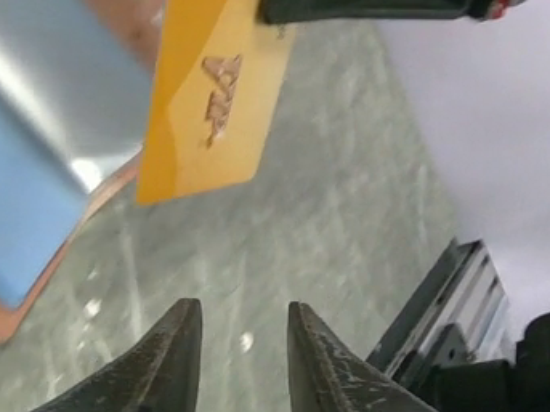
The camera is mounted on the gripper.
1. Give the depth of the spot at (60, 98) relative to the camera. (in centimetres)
26.7 cm
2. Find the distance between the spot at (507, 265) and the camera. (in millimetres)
754 mm
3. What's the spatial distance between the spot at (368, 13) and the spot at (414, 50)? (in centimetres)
55.0 cm
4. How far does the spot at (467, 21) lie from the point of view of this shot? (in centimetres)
69.4 cm
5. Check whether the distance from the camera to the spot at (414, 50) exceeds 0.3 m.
yes
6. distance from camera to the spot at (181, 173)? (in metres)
0.216 m
